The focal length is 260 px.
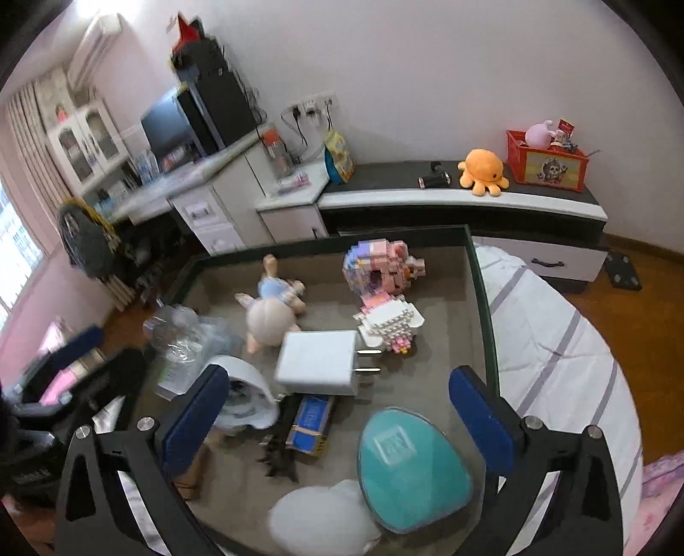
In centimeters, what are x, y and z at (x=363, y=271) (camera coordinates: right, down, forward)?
(2.0, -1.7, 20.1)

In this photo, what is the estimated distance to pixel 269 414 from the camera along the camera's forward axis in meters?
0.161

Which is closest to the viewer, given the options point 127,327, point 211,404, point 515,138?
point 211,404

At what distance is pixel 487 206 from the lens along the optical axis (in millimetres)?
762

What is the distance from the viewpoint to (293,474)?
0.147 metres

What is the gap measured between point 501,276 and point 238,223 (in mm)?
1046

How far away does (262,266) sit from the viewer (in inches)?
9.92

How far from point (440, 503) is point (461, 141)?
4.043 ft

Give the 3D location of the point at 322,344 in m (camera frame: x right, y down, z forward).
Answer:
(-0.009, 0.033, 0.167)

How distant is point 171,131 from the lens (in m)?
1.085

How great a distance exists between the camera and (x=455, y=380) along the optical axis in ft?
0.321

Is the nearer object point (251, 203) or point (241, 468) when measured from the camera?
point (241, 468)

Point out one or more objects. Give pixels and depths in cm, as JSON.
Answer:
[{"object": "teal egg-shaped case", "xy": [412, 466], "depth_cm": 10.3}, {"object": "blue pack", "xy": [312, 421], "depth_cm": 15.6}, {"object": "white block toy", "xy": [391, 323], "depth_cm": 17.5}]

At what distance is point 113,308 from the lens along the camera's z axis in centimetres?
190.0

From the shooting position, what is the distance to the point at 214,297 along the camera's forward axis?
28.8 centimetres

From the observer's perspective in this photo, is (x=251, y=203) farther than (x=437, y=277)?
Yes

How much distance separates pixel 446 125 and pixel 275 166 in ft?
2.731

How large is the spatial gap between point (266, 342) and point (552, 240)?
1036mm
